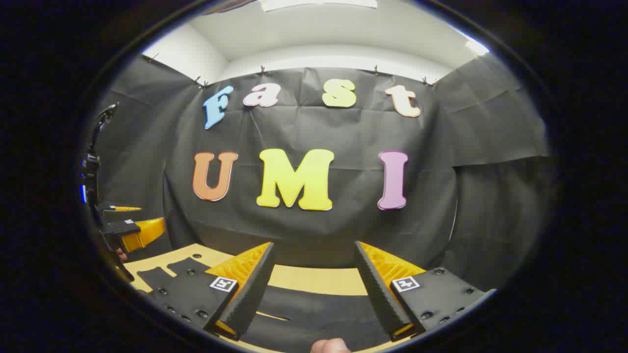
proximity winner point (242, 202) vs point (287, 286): point (287, 286)
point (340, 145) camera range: 717 mm
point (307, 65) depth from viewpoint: 840 mm
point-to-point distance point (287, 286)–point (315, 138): 751 mm
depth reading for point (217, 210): 685 mm
